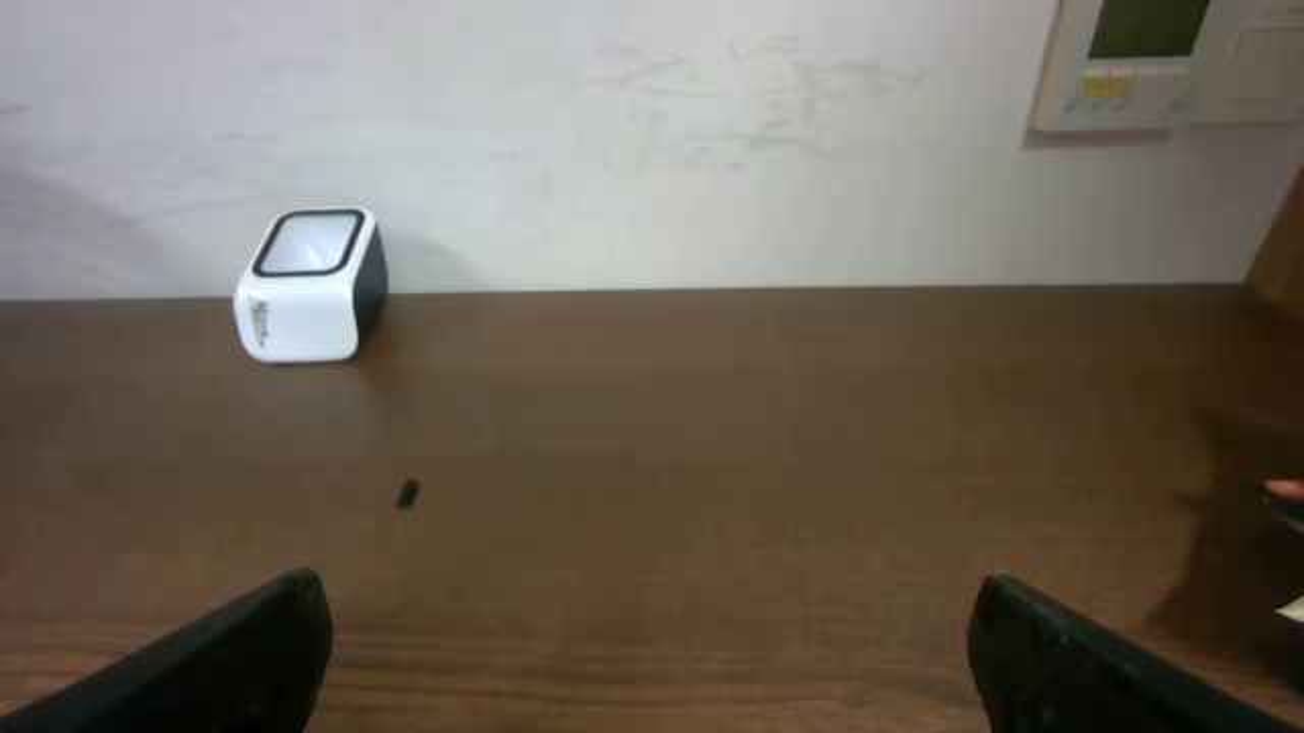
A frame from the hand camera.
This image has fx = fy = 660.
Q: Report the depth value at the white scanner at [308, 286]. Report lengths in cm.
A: About 49.3 cm
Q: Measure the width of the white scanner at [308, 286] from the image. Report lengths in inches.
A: About 4.4 in
